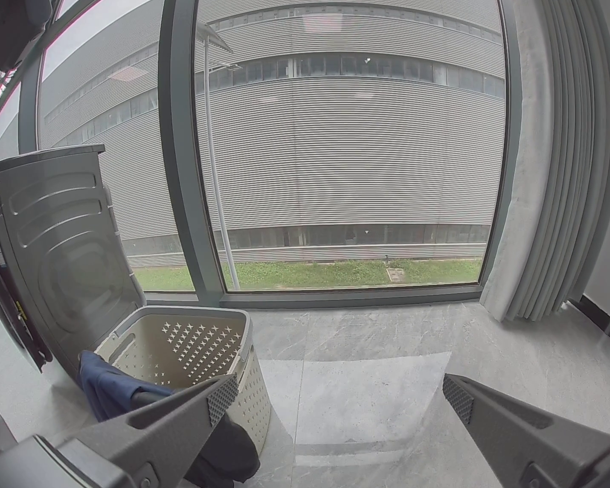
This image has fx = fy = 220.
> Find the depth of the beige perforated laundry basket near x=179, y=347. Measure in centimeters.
Approximately 58.2 cm.
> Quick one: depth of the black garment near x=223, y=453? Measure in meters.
I'd say 0.285 m.
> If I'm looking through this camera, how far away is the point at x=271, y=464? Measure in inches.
I'd estimate 16.2 in.
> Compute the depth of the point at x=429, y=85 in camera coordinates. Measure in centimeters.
Its depth is about 73.4 cm.
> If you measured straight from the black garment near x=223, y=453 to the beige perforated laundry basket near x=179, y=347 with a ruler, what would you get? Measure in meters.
~0.376 m
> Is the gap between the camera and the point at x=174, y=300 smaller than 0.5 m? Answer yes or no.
No.
